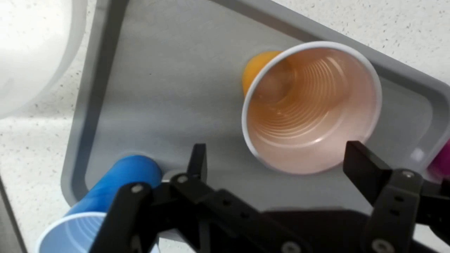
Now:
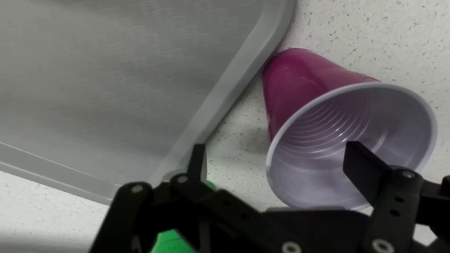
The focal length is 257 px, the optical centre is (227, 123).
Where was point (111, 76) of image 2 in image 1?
[329, 180]
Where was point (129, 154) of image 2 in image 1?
hidden
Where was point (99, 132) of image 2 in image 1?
hidden
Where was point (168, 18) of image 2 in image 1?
[371, 139]
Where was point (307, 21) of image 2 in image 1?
out of view
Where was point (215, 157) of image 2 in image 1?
hidden
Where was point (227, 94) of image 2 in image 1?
hidden
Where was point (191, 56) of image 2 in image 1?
[382, 157]
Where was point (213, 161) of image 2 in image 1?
hidden
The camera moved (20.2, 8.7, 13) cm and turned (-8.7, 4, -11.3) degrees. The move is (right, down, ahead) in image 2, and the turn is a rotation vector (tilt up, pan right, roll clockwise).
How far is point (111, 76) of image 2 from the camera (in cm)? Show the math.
Same point in image 1: (329, 180)
Lens distortion: small
With the camera's turn undone = (329, 180) rotated by (8.7, -4, 11.3) degrees = (298, 156)
Parallax in x = 298 − 111 = 187 px
Pixels from centre = 298 − 227 = 71 px
Depth = (focal length × move right − pixels from centre × move ahead) / parallax = (257 × 20.2 − 71 × 13) / 187 = (5191.4 − 923) / 187 = 4268.4 / 187 = 22.8 cm
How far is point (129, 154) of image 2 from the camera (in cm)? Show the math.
Same point in image 1: hidden, so can't triangulate
Depth by eye ≈ 27.5 cm
